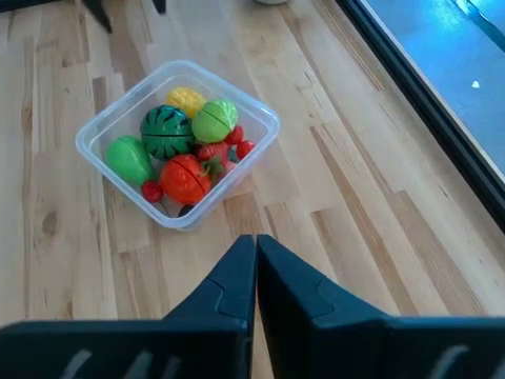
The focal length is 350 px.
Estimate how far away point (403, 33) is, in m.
1.626
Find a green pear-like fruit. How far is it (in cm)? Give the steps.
Pixel: (126, 156)
Edges: (117, 139), (140, 185)
Apparent size = √((140 − 117)² + (185 − 139)²) = 51 px
Physical size ≈ 5.8 cm
Depth = focal length × physical size / apparent size = 350 × 5.8 / 51 = 39.8 cm
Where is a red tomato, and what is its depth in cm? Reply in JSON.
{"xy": [245, 146], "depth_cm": 38.2}
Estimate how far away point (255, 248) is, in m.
0.094
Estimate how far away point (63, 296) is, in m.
0.352
